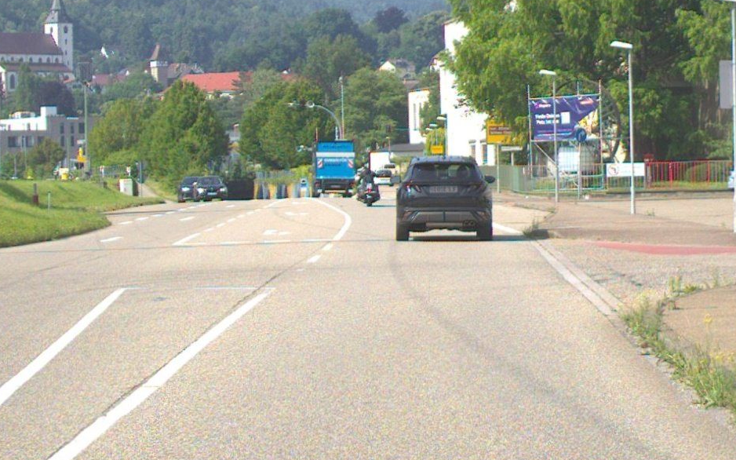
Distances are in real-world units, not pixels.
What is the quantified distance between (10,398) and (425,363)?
437cm

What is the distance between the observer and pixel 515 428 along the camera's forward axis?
16.2 metres

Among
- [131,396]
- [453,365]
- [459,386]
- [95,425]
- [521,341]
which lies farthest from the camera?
[521,341]

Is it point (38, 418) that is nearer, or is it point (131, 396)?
point (38, 418)

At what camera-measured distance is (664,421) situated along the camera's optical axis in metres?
16.8

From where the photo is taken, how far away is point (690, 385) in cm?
1933

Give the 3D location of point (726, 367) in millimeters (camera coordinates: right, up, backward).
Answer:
(2468, -938, -18459)

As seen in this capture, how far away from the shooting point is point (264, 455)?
14.7 metres

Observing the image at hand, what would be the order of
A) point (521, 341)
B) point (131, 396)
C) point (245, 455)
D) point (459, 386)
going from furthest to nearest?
point (521, 341), point (459, 386), point (131, 396), point (245, 455)

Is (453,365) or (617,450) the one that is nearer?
(617,450)

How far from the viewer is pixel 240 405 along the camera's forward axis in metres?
17.6

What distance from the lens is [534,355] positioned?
22101mm

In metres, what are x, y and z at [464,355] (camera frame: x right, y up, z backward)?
(0.79, -1.03, -22.30)

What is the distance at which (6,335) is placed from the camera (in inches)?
965

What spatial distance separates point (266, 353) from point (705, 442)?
7.25 meters

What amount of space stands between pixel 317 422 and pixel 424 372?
161 inches

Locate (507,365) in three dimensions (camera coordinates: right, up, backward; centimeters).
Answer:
(109, -105, -2100)

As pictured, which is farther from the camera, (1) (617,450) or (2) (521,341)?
(2) (521,341)

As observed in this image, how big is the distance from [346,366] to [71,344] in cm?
338

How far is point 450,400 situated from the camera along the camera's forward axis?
59.3 feet

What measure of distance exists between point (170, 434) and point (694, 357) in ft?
20.3

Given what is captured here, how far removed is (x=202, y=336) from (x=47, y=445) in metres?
9.36

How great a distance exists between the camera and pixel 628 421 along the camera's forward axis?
55.1 ft
